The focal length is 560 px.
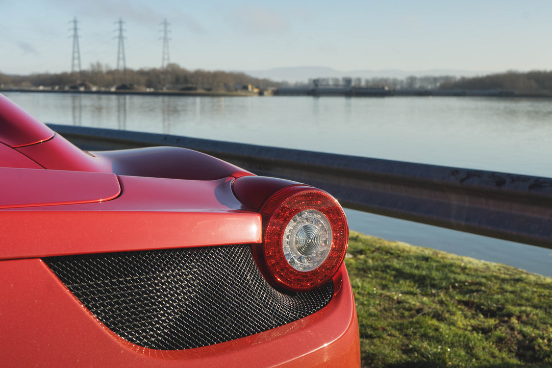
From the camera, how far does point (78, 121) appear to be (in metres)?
20.8

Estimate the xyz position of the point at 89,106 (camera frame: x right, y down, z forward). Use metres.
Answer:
(-12.04, -4.98, 36.64)

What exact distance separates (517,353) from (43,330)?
2.68m

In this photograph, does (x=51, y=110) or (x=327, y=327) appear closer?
(x=327, y=327)

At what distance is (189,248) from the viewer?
4.16 ft

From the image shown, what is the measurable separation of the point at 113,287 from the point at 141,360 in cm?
16

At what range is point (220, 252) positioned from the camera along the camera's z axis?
1322mm

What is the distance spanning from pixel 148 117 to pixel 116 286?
27982 mm

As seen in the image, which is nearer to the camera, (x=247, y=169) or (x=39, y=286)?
(x=39, y=286)

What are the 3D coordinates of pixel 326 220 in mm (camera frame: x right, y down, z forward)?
(130, 94, 1428)

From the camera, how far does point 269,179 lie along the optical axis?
5.00 ft

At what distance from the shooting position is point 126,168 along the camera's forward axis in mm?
1999

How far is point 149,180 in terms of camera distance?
1409 millimetres

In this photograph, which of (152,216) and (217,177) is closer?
(152,216)

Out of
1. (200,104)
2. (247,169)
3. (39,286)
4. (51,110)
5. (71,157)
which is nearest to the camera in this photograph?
(39,286)

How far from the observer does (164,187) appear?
1.39 metres

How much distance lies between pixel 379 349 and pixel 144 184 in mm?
2107

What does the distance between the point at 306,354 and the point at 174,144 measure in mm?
3842

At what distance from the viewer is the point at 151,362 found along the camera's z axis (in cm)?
116

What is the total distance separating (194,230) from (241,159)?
3.30 m

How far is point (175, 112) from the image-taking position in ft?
124

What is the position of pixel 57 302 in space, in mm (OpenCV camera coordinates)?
(-413, 224, 1084)

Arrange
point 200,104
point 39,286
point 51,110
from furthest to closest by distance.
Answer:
point 200,104 > point 51,110 > point 39,286
